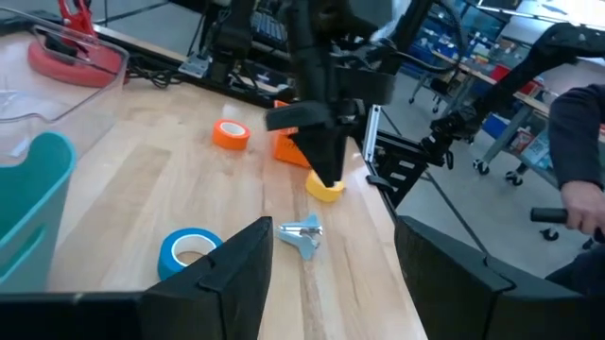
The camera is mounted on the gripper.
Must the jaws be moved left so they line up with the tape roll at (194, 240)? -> yes
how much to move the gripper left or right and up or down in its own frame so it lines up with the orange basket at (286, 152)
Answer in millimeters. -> You'd move 43 millimeters to the left and 94 millimeters down.
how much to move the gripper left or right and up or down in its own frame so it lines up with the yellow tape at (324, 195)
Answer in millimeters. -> The in-plane displacement from the gripper axis to the yellow tape at (324, 195) amounts to 20 millimeters to the right and 144 millimeters down.
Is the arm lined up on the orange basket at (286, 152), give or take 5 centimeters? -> no
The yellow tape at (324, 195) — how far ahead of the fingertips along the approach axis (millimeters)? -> Something like 349 millimeters.
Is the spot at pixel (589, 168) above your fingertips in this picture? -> Yes.
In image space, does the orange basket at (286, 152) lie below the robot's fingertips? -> No.
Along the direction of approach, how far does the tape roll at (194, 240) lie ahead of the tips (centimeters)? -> Something like 16.8 centimeters.
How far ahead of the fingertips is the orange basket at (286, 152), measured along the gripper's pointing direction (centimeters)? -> Something like 41.7 centimeters.
